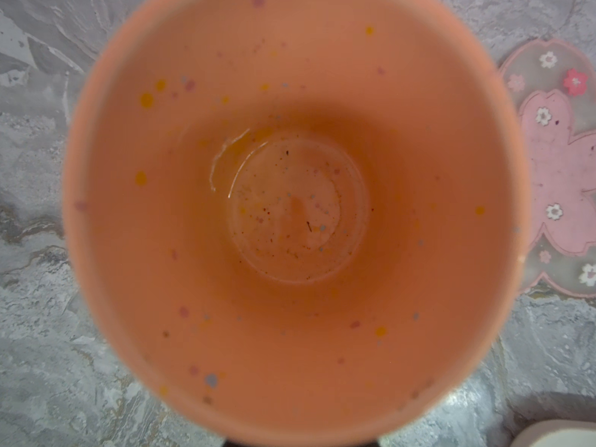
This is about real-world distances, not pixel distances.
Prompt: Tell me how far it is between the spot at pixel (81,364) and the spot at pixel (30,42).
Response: 19.8 centimeters.

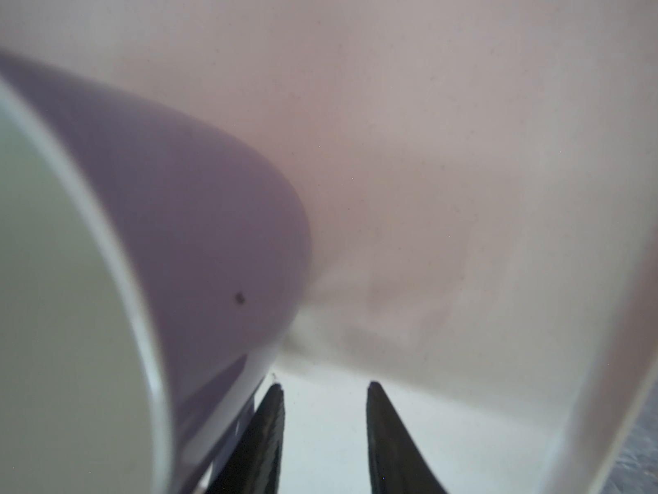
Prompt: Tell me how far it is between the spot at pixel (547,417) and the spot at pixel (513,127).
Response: 10.3 centimeters.

